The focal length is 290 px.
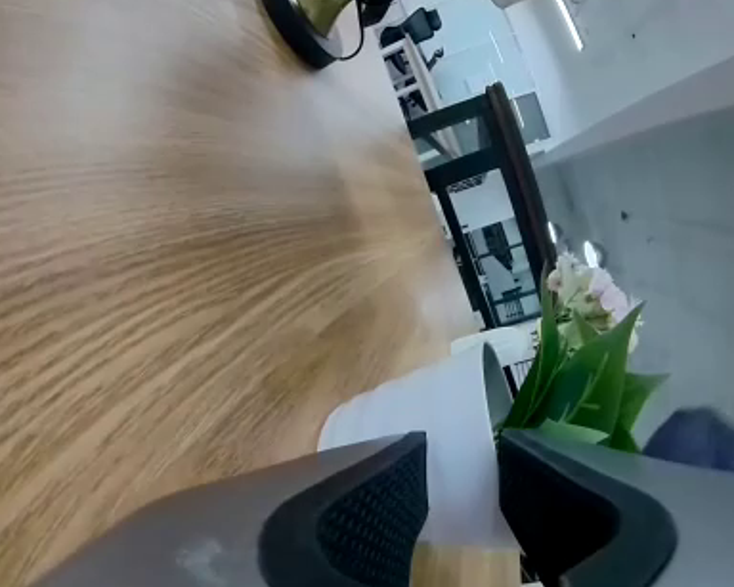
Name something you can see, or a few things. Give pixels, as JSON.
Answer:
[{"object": "leaves", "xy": [587, 371]}]

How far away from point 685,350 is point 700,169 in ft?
8.858

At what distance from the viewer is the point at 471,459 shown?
3.84 inches

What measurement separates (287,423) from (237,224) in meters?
0.101

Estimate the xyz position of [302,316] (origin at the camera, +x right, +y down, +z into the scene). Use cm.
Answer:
(-3.8, 1.3, 17.5)

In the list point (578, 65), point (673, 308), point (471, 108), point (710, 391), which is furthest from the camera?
point (578, 65)

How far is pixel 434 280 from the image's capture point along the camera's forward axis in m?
0.472

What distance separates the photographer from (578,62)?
10.089 feet

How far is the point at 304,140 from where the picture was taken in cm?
23.0

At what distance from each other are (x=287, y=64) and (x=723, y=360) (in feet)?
14.666

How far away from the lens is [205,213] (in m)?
0.134

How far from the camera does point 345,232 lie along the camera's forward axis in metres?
0.249

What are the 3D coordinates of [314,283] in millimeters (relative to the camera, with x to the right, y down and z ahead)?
(-34, -6, 194)

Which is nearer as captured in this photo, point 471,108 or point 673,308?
point 471,108

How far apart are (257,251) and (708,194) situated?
12.611 ft

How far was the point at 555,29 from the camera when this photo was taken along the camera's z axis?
3057 millimetres

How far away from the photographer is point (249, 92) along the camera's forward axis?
0.585 ft

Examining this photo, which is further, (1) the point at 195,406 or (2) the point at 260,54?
(2) the point at 260,54
